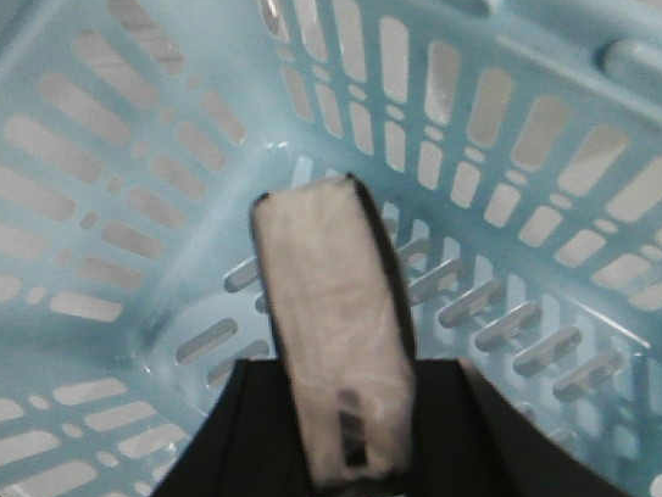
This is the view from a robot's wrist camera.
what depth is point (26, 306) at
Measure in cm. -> 25.4 cm
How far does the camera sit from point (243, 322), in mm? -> 328 mm
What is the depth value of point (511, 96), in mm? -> 192 mm
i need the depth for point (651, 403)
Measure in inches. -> 11.5 in
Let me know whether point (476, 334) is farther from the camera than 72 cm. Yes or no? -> No
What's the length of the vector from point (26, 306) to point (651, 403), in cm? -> 29.0 cm
